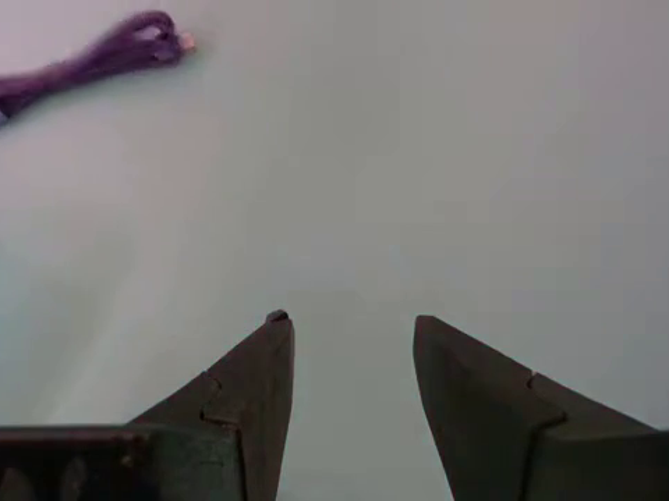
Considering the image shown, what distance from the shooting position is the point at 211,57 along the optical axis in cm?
27.2

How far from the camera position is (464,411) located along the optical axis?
79 millimetres

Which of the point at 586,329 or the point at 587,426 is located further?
the point at 586,329

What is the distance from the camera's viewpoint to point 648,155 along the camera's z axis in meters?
0.239

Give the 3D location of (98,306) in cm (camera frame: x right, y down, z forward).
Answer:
(-12.8, 3.1, 23.8)

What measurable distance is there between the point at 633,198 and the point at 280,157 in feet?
0.610

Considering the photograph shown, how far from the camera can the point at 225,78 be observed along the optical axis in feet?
0.880

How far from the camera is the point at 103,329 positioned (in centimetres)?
23.5

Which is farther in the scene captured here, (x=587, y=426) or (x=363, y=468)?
(x=363, y=468)

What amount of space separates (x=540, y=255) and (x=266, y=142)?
6.24 inches

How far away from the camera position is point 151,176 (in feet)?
0.838

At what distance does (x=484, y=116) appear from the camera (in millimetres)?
250

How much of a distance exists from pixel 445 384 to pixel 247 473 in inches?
1.67

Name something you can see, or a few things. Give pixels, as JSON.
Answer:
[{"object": "purple cable", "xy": [60, 68]}]

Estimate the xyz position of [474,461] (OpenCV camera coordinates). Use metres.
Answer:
(0.024, 0.036, 0.076)

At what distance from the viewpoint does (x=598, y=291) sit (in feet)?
0.746

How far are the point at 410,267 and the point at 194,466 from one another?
20.1cm
